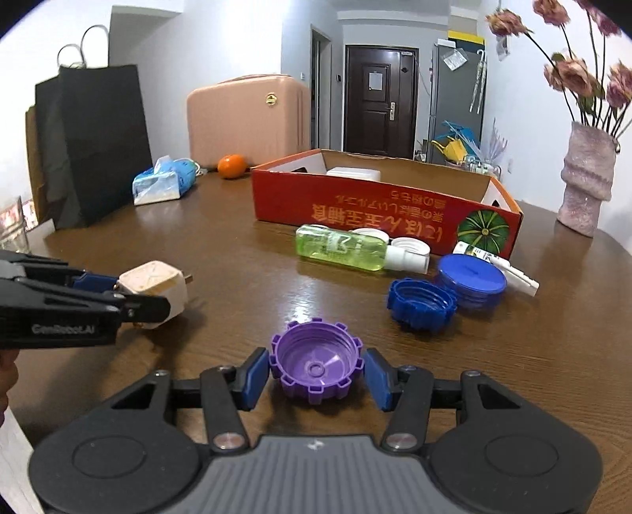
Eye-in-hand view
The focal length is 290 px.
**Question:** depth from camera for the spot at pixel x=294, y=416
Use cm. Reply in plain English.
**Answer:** 14.8 cm.

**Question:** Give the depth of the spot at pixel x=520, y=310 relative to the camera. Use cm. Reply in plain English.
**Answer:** 22.6 cm, roughly.

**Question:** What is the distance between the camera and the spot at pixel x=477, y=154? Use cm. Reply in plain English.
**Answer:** It's 192.8 cm away.

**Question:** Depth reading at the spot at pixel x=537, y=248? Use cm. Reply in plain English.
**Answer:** Depth: 34.9 cm.

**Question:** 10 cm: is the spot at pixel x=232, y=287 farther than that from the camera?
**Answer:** yes

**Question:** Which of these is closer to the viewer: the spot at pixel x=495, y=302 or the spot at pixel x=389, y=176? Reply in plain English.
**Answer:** Closer: the spot at pixel x=495, y=302

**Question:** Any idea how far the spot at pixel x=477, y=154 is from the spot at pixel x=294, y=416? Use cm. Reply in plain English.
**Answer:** Looks like 247.3 cm.

